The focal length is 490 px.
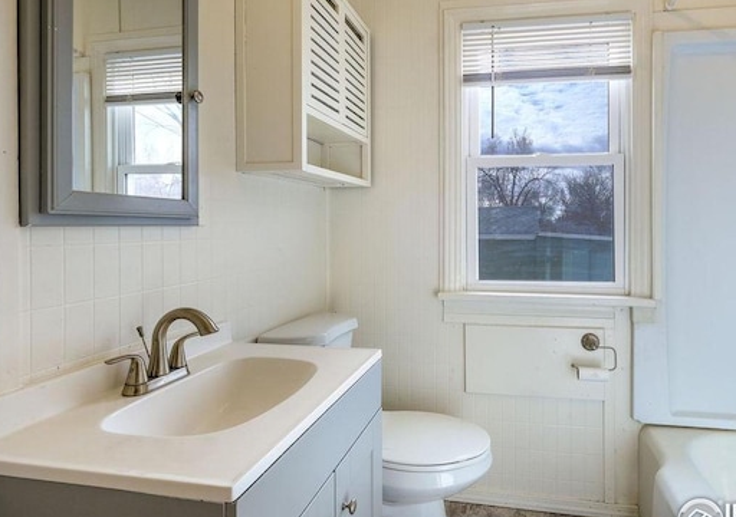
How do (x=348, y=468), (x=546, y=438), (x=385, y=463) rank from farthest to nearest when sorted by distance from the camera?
1. (x=546, y=438)
2. (x=385, y=463)
3. (x=348, y=468)

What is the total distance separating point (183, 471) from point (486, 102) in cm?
186

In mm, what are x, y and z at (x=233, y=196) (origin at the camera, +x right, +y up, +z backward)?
(-401, 187, -1486)

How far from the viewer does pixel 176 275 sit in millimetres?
1252

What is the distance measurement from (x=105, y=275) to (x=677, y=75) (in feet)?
6.65

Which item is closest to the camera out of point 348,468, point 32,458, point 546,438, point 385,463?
point 32,458

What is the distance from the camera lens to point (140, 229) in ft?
3.73

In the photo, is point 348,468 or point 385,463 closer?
point 348,468

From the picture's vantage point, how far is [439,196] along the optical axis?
2.05 meters

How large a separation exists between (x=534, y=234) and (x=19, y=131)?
1.74 metres

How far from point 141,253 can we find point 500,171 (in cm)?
146

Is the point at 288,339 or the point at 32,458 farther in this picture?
the point at 288,339

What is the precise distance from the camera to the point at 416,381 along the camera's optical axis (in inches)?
82.2

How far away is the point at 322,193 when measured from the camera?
7.04ft

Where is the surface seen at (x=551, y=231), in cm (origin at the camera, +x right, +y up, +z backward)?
(77, 11, -200)

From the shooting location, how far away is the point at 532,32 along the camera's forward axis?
6.48ft

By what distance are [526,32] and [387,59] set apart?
1.92 ft

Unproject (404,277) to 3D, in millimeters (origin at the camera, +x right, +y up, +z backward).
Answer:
(161, -85, -2103)

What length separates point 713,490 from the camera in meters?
1.46

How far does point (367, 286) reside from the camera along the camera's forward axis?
2142 mm

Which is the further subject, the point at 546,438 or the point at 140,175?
the point at 546,438

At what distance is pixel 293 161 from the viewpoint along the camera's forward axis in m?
1.43

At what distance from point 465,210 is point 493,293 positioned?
0.38 meters
